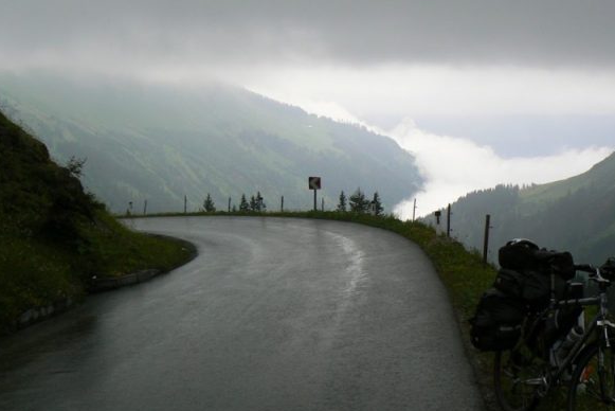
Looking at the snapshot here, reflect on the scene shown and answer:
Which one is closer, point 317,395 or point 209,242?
point 317,395

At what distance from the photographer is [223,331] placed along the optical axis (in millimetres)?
9463

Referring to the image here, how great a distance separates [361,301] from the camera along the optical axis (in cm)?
1171

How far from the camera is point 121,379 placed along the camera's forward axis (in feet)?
23.7

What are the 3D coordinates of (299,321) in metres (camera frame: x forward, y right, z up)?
(10.02, -0.13, -1.91)

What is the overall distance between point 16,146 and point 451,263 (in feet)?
39.0

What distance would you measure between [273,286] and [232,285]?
97 centimetres

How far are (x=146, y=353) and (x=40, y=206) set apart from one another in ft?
25.2

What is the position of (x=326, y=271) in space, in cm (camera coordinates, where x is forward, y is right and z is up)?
(1569, 50, -171)

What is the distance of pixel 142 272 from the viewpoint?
1551 cm

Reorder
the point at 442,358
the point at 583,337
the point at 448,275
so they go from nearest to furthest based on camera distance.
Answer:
the point at 583,337 → the point at 442,358 → the point at 448,275

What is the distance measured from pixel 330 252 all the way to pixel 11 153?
376 inches

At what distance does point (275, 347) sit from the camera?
27.4ft

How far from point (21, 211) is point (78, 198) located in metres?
3.10

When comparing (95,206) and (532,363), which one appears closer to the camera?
(532,363)

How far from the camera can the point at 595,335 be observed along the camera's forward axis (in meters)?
5.01

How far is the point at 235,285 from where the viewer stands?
13758 mm

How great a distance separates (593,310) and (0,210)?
41.2ft

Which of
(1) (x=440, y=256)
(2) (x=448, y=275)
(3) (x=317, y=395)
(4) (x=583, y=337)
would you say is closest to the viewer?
(4) (x=583, y=337)

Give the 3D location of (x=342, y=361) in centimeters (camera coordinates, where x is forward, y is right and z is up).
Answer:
(767, 44, -198)

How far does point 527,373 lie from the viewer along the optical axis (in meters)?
5.73

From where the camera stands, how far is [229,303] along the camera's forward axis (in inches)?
459

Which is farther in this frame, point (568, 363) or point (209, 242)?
point (209, 242)
